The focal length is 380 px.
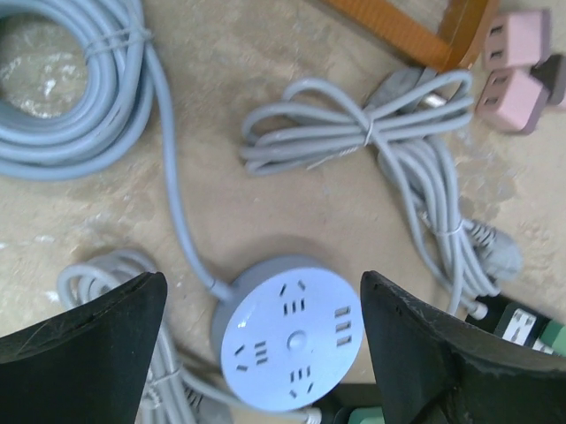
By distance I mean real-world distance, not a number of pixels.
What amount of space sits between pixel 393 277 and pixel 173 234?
0.610 ft

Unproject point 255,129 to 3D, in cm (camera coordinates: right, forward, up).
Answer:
(-1.8, 25.0, 5.4)

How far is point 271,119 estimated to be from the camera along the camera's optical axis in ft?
0.83

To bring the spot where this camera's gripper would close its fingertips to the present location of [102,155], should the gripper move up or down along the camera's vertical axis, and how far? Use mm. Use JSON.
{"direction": "up", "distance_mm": 54}

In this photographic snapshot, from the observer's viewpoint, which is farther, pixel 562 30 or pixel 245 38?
pixel 562 30

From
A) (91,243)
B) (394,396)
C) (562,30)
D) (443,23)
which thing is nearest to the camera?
(394,396)

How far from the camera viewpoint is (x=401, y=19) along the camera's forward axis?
251 mm

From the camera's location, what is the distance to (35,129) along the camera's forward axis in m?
0.17

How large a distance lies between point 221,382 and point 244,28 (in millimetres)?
245

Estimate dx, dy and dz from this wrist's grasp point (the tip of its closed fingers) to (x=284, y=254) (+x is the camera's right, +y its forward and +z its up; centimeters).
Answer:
(0.9, 12.9, -0.5)

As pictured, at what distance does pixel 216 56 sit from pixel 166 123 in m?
0.06

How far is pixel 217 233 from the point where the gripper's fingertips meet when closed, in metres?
0.11

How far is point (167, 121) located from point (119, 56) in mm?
39

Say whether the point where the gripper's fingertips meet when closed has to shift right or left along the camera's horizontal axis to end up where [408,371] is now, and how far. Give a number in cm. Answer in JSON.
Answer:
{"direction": "right", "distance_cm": 4.0}

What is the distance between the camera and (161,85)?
0.20 metres

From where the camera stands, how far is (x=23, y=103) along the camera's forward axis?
20.2 cm

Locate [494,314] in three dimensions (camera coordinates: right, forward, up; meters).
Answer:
(0.193, 0.344, -0.093)

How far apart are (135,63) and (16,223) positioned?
0.377 feet

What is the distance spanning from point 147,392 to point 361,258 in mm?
180

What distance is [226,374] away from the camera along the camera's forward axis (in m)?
0.24

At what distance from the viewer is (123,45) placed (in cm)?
17.8

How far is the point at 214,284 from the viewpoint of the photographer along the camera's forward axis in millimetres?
246

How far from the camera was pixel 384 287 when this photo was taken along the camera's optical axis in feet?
0.40

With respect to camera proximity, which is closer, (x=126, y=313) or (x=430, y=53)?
(x=126, y=313)

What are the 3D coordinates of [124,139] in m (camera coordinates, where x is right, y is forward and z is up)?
(-0.081, 0.194, 0.037)

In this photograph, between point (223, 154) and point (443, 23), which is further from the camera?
point (443, 23)

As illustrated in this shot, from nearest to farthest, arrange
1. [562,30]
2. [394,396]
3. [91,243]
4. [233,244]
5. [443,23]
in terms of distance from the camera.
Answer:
[394,396], [91,243], [233,244], [443,23], [562,30]
